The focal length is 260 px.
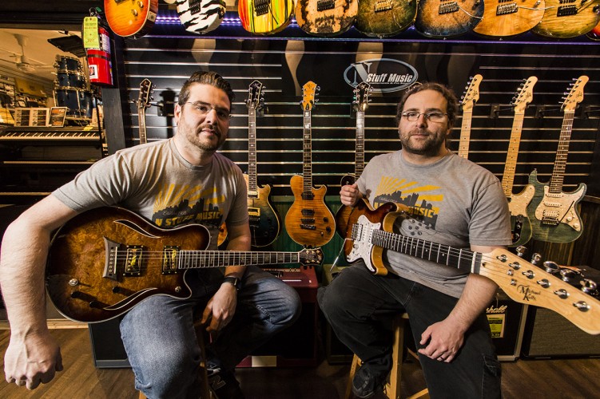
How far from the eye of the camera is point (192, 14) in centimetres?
200

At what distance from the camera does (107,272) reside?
1233 mm

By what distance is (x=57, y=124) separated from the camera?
4.30 meters

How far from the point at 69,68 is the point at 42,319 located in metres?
5.35

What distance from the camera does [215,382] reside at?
5.15 feet

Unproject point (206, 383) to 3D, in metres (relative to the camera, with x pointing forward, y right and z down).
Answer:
(1.36, -0.49, 0.96)

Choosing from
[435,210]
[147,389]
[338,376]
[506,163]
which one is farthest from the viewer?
[506,163]

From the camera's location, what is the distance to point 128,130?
8.11 ft

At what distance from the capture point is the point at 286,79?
2.45 meters

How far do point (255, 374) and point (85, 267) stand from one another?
1.42m

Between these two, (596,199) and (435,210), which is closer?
(435,210)

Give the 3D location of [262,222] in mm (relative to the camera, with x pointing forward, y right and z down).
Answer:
(2402, -345, 209)

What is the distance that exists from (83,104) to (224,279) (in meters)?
5.13

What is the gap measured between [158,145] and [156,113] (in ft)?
4.15

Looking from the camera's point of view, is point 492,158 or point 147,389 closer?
point 147,389

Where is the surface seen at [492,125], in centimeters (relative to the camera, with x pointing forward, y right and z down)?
(257, 189, -73)

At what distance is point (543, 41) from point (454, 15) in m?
1.21

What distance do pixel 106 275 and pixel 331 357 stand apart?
5.54 feet

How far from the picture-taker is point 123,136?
7.89 ft

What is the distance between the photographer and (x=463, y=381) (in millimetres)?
1160

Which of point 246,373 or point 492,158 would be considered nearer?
point 246,373

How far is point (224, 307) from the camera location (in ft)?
4.61

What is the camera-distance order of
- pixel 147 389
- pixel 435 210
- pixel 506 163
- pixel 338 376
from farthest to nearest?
pixel 506 163, pixel 338 376, pixel 435 210, pixel 147 389
